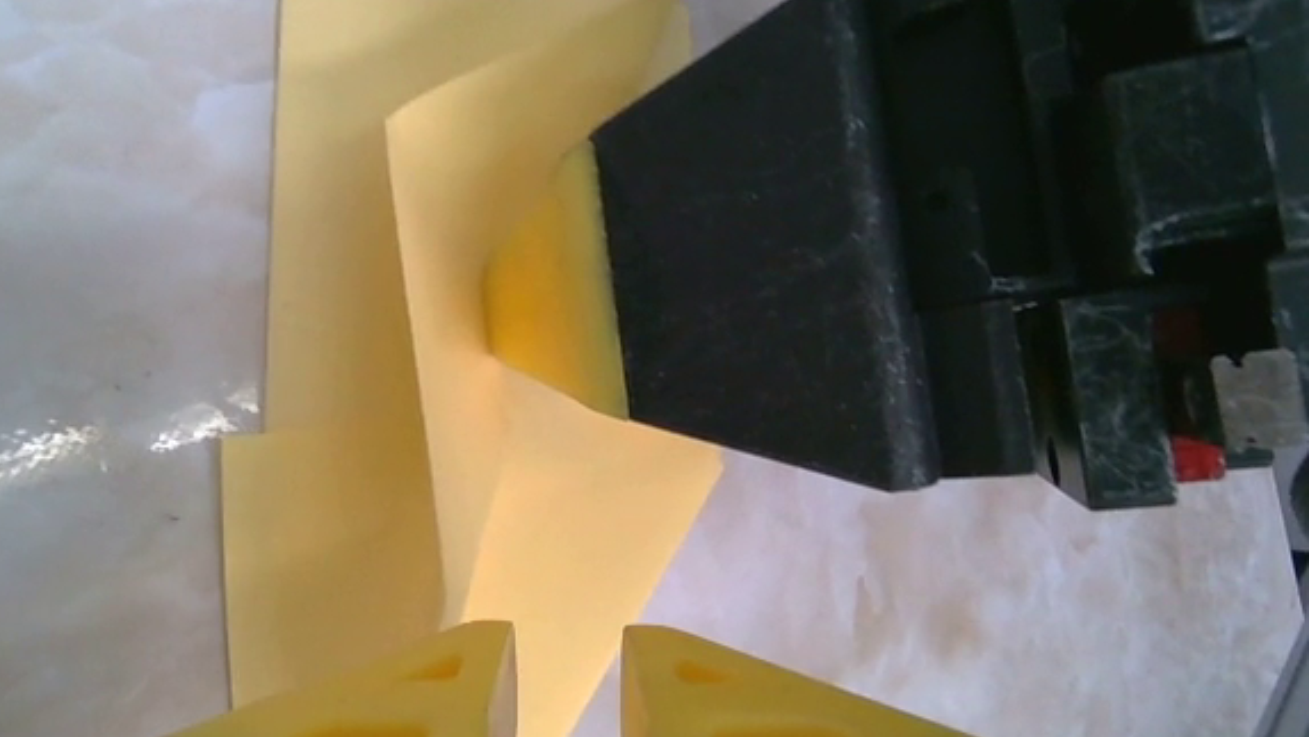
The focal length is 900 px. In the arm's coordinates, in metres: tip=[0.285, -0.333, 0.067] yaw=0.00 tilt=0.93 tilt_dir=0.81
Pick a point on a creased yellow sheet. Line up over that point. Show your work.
Creased yellow sheet: at (420, 489)
Where the gripper would land: (330, 614)
Offset right in the picture ≈ 0.015 m
Offset up in the picture ≈ 0.018 m
Picture right, in the arm's axes = (cos(yaw), sin(yaw)) = (cos(0.00), sin(0.00)) = (1.000, 0.000)
Picture up, in the arm's axes = (-sin(yaw), cos(yaw)) = (0.000, 1.000)
Move = offset right × picture right + offset up × picture up = 0.015 × (1.000, 0.000) + 0.018 × (0.000, 1.000) = (0.015, 0.018) m
Target = tip + move = (0.285, -0.333) + (0.015, 0.018) = (0.300, -0.315) m
Length of the move = √(0.015² + 0.018²) = 0.023 m
Lined up before the move (within 0.02 m)? 0.023 ≥ 0.02, so no
